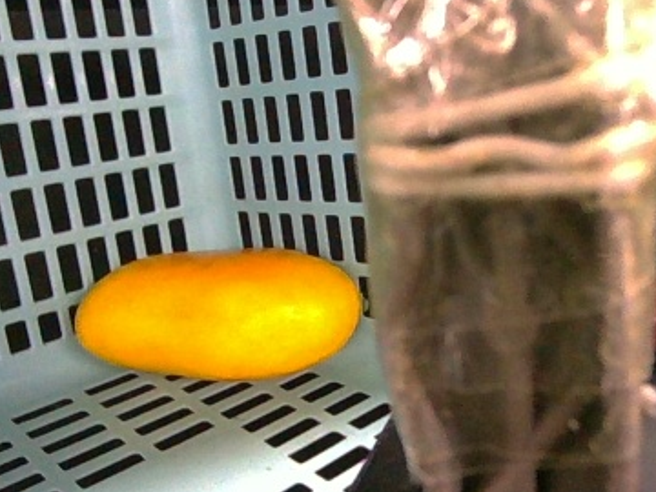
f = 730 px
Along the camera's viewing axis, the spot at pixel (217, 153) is 0.349 m out.
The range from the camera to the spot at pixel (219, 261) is 0.316 m.
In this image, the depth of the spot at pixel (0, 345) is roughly 0.320 m.
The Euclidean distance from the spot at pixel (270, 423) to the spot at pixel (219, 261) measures 0.074 m.
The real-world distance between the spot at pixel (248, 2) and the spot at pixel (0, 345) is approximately 0.178 m.
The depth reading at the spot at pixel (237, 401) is 0.298 m.
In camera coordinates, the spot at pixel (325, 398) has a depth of 0.294 m.
